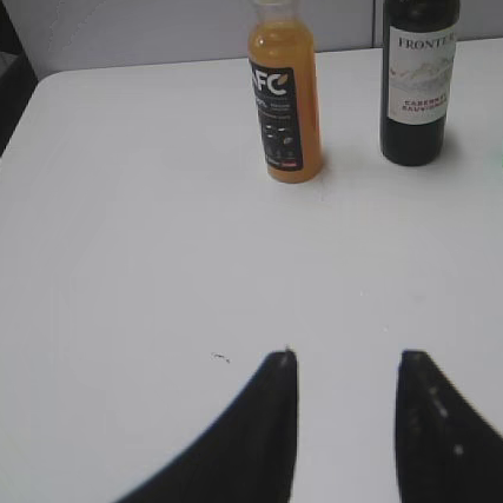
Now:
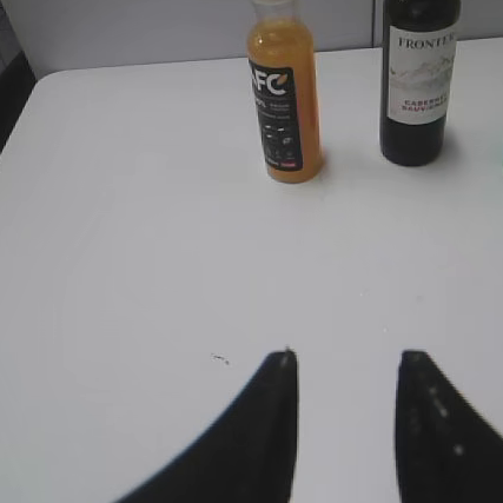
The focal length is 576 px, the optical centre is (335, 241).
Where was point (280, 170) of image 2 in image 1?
[281, 170]
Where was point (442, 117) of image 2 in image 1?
[442, 117]
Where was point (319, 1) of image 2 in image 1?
[320, 2]
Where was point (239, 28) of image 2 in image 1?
[240, 29]
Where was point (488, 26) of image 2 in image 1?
[488, 26]
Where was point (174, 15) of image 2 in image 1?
[175, 16]
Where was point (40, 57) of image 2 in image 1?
[42, 57]
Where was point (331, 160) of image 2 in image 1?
[332, 160]
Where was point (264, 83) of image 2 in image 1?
[265, 83]
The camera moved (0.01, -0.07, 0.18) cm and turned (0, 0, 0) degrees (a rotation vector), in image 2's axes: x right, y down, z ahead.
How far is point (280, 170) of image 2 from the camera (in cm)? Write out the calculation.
Same point in image 1: (281, 170)
Lens distortion: small
With the camera's turn undone = (281, 170) rotated by (0, 0, 0) degrees = (281, 170)
Shift in x = 281 − 280 = 1 px, too small to triangulate
Depth by eye ≈ 51.9 cm
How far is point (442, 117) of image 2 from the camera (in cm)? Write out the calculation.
Same point in image 1: (442, 117)
Lens distortion: small
With the camera's turn undone = (442, 117) rotated by (0, 0, 0) degrees = (442, 117)
Shift in x = 442 − 442 = 0 px, too small to triangulate
Depth by eye ≈ 51.0 cm
